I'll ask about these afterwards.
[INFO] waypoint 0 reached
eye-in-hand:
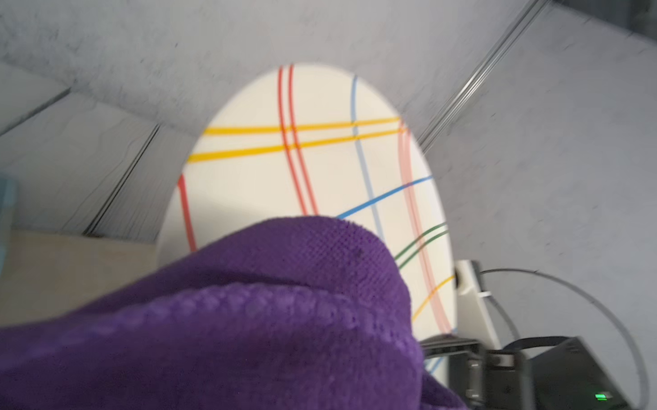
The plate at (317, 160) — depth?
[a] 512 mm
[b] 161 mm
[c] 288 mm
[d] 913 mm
[b]
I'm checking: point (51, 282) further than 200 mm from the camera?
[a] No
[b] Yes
[b]
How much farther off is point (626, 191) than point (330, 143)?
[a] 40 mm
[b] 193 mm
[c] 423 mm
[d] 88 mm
[c]
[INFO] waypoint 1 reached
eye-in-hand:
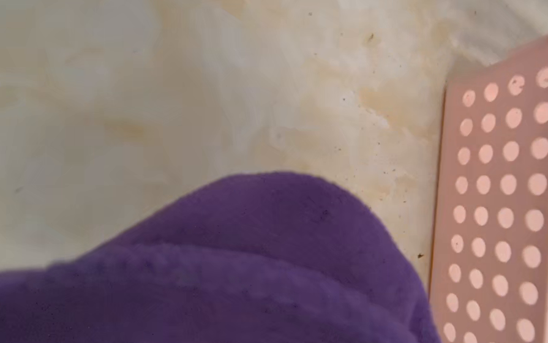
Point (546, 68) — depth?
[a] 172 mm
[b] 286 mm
[a]
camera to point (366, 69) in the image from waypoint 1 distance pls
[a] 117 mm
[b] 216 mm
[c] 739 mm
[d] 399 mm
[b]
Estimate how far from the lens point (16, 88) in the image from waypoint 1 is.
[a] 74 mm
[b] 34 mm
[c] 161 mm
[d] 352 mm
[c]
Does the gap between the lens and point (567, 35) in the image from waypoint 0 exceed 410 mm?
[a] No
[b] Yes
[b]
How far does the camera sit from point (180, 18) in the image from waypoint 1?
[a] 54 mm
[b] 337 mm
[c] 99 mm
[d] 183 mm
[d]
